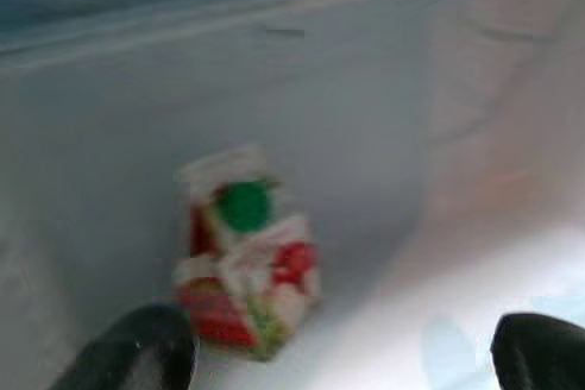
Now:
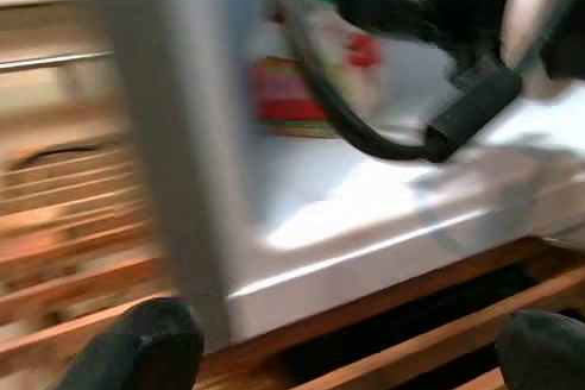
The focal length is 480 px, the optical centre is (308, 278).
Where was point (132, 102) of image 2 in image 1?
out of view
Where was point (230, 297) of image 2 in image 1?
out of view
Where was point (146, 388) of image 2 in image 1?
on the gripper
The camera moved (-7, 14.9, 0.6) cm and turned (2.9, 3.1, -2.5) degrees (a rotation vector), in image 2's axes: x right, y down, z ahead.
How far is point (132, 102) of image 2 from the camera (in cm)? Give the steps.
Match in image 1: out of view, so can't triangulate
Depth ≈ 13.6 cm
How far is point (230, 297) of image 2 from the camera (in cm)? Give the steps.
Match in image 1: out of view, so can't triangulate
Depth ≈ 18.7 cm
